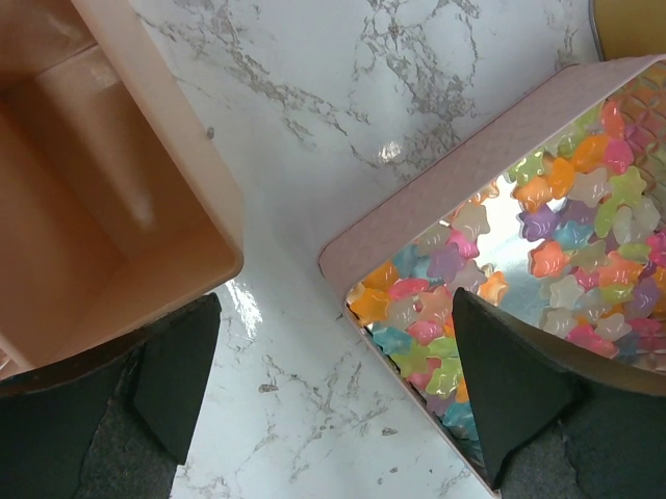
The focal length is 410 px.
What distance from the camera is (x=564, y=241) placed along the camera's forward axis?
0.749 ft

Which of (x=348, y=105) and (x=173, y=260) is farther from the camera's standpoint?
(x=348, y=105)

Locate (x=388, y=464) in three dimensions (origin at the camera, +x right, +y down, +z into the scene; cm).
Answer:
(3.2, 13.9, 26.5)

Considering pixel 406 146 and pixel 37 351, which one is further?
pixel 406 146

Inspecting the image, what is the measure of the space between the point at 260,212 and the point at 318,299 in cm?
5.6

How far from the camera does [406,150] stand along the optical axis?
0.200m

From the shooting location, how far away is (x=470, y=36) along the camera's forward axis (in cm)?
18.9

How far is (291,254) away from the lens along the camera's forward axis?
0.204 m

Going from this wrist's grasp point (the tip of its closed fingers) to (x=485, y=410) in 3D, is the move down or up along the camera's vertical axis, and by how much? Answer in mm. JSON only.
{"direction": "down", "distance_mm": 27}

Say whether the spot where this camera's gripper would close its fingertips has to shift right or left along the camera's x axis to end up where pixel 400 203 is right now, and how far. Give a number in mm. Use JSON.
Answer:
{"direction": "right", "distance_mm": 31}

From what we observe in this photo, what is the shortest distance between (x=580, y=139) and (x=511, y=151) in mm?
66

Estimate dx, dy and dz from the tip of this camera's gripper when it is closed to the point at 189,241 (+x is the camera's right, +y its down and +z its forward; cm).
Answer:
(-5.9, -2.2, 1.7)

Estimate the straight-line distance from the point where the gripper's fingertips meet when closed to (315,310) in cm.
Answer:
7.0

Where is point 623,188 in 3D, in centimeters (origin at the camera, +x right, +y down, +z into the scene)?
(15.6, -3.4, 22.1)

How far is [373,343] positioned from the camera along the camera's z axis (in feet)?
0.715

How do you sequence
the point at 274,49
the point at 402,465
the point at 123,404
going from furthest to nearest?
the point at 402,465 > the point at 274,49 > the point at 123,404

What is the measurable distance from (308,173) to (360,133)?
31 mm

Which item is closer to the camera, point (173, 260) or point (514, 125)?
point (173, 260)

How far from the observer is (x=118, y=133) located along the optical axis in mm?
169

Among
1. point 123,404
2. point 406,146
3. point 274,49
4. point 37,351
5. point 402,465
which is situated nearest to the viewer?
point 123,404

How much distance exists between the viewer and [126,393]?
0.084 m

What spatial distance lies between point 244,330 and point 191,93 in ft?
0.381

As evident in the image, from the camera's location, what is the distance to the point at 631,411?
0.191 feet

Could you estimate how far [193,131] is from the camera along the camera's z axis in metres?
0.144

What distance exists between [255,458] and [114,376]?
0.619ft

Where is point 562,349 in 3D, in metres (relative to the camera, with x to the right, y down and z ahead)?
(0.050, 0.022, 0.090)
